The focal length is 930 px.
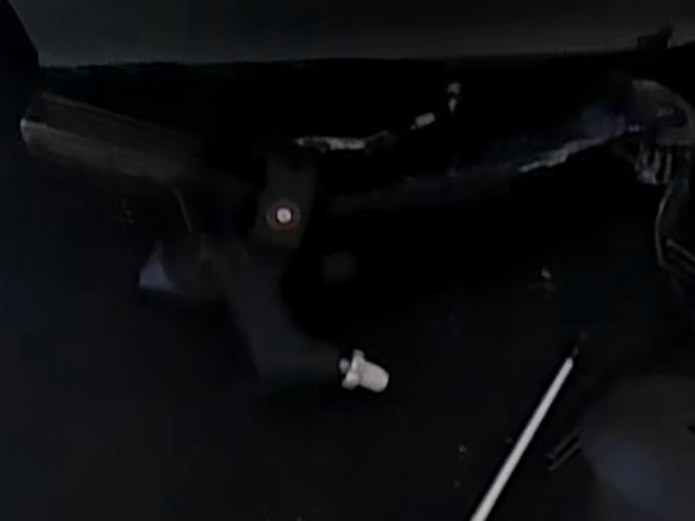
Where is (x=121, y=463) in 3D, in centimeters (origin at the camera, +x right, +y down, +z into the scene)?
(-8.4, 7.5, 34.4)

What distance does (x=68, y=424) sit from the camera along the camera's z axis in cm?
35.3

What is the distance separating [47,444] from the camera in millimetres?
350

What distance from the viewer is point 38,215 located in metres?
0.394

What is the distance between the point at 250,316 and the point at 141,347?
2.00 inches

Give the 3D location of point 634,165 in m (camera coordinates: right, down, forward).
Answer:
(0.110, -0.036, 0.359)

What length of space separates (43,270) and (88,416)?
2.61 inches

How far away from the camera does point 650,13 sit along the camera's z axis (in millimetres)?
645

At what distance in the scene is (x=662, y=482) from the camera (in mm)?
162

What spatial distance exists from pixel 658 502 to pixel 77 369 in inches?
10.01

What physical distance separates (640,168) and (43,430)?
0.250 m

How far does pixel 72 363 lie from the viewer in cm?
36.2

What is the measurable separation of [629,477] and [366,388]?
0.181 m

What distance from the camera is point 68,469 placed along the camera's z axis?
0.346m

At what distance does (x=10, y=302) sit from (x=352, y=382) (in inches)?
5.64

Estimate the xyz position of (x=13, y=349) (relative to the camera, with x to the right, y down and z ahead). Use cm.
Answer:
(-13.1, 3.5, 36.6)

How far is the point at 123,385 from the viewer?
357mm

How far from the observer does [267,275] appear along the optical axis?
1.113 ft
